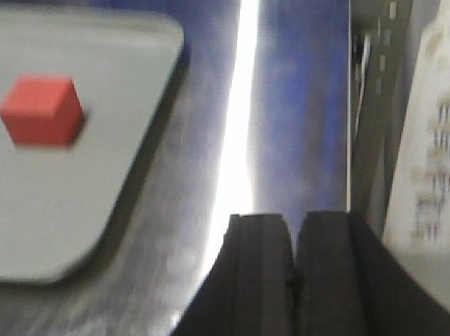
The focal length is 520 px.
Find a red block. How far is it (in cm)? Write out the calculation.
Position in the image: (41, 112)
Opposite edges: (39, 145), (42, 76)
Apparent size = √((42 - 39)² + (145 - 76)²) = 69 px
True size ≈ 4.6 cm
Depth = focal length × true size / apparent size = 520 × 4.6 / 69 = 34.7 cm
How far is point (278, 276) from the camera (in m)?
0.091
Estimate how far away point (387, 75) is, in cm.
84.3
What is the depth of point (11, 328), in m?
0.266
